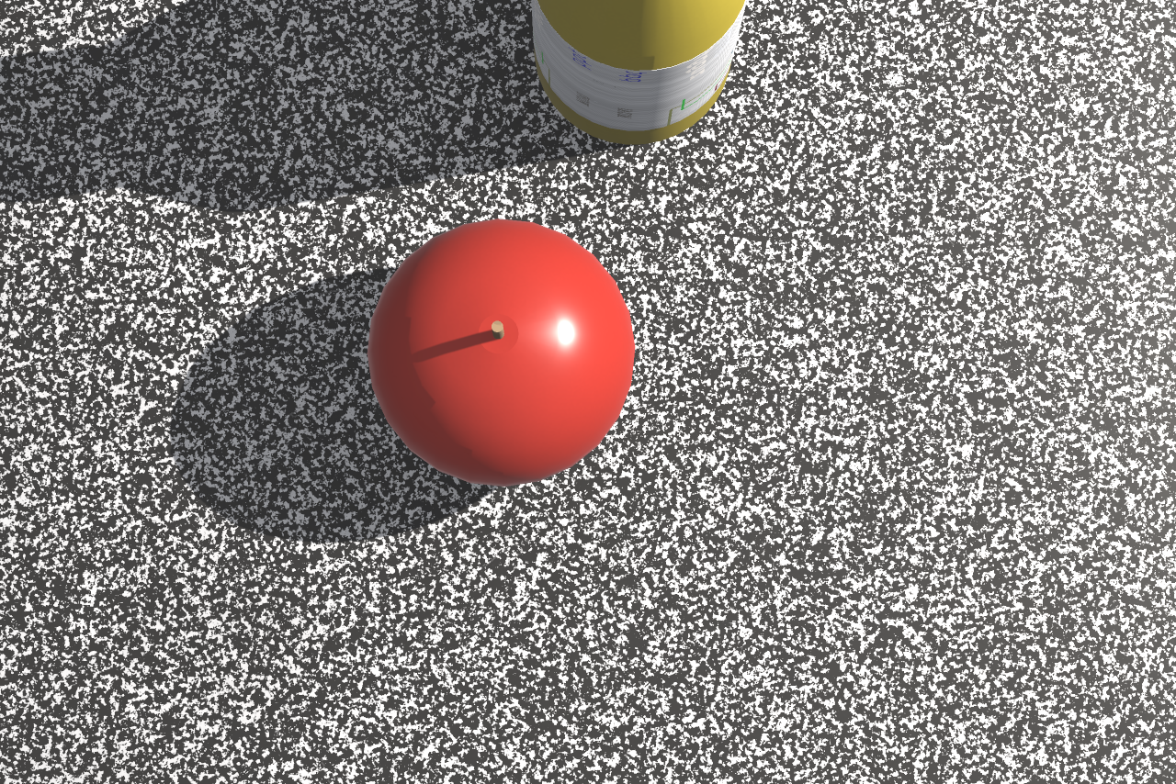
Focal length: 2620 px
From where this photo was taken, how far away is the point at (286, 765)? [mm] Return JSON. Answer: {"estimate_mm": 620}
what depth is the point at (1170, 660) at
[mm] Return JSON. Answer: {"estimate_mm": 625}
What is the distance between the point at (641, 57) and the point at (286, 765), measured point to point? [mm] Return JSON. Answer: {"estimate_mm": 190}
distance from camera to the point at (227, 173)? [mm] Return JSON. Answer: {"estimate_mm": 639}
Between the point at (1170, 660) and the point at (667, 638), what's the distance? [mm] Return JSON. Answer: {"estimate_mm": 120}
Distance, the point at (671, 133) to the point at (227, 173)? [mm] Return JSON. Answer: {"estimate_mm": 109}
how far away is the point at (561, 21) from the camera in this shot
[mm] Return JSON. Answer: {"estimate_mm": 558}
